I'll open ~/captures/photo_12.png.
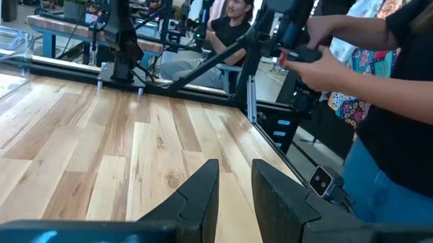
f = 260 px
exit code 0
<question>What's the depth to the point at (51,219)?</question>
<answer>0.274m</answer>
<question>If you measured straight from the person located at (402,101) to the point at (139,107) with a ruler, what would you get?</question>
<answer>0.533m</answer>
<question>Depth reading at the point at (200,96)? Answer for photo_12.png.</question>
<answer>0.787m</answer>
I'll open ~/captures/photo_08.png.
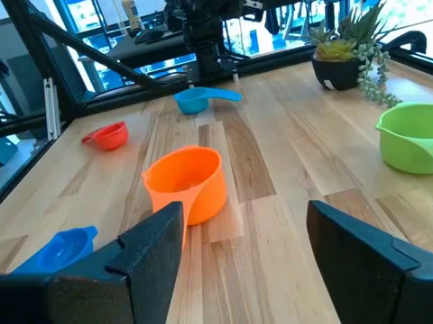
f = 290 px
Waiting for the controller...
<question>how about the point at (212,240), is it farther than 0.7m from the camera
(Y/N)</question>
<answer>N</answer>
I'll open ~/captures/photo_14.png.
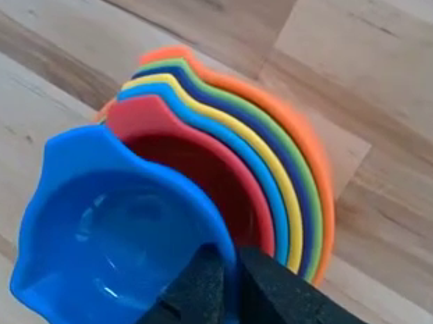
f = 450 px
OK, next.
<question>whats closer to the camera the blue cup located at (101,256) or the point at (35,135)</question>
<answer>the blue cup located at (101,256)</answer>
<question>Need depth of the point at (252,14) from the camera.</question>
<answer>0.175m</answer>
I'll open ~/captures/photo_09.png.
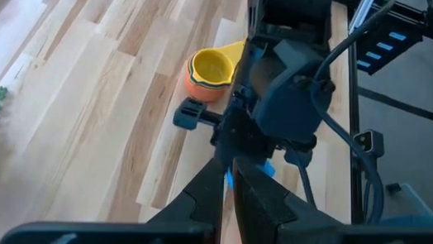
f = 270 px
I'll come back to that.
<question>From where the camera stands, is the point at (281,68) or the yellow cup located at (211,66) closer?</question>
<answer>the point at (281,68)</answer>
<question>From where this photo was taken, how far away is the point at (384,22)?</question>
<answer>0.751m</answer>
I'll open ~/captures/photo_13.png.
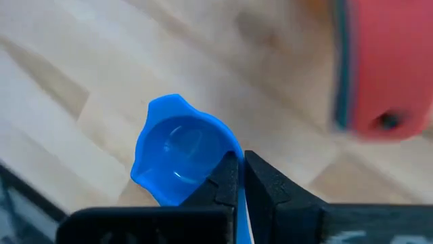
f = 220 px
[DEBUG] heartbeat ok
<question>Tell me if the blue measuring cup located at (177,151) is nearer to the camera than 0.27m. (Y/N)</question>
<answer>Y</answer>
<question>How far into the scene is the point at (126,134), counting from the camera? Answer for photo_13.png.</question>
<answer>0.192m</answer>
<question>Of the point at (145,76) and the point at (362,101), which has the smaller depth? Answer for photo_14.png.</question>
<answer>the point at (145,76)</answer>
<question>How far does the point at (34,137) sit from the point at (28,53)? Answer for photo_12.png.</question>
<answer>0.289m</answer>
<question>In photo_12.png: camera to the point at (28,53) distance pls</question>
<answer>0.581m</answer>
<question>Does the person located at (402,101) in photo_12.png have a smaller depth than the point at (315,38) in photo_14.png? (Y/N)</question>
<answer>N</answer>
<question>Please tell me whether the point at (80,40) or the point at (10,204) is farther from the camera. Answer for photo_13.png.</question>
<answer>the point at (10,204)</answer>
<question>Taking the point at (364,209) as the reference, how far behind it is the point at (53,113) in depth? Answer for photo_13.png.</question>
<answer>0.169m</answer>
